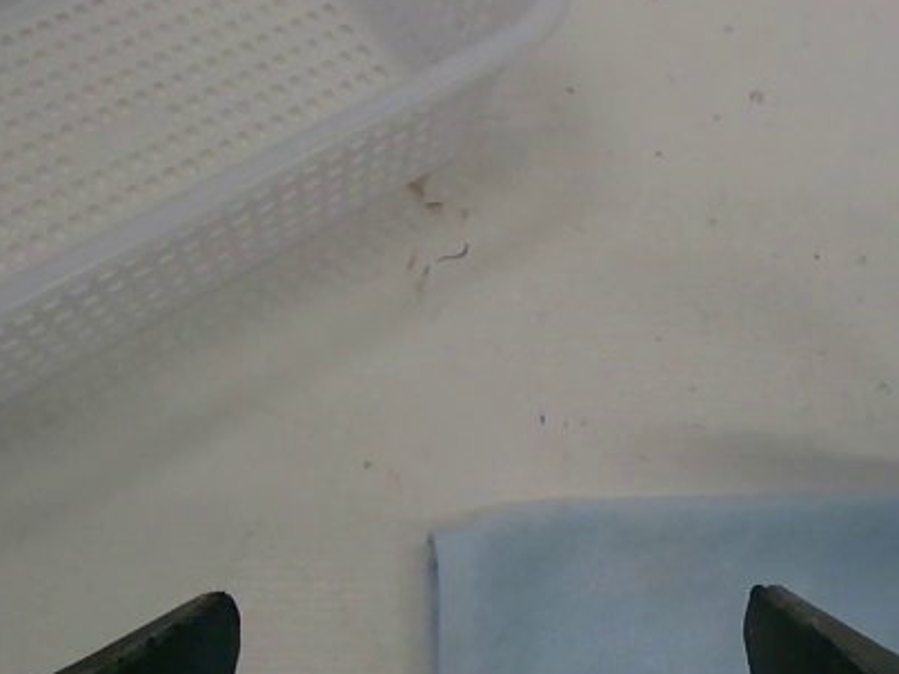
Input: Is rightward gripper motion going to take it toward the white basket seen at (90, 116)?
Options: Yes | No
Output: No
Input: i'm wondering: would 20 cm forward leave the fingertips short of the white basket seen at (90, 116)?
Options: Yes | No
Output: Yes
